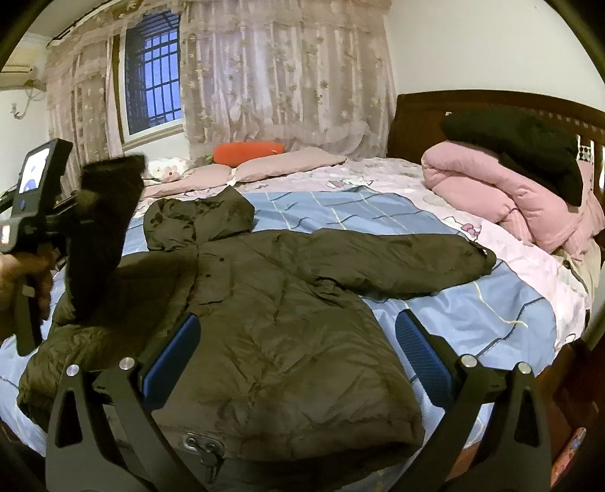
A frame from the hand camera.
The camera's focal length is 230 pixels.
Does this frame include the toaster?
No.
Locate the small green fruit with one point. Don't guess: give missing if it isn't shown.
missing
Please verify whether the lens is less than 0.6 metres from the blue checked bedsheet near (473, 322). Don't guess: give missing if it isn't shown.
Yes.
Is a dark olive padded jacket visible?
Yes.
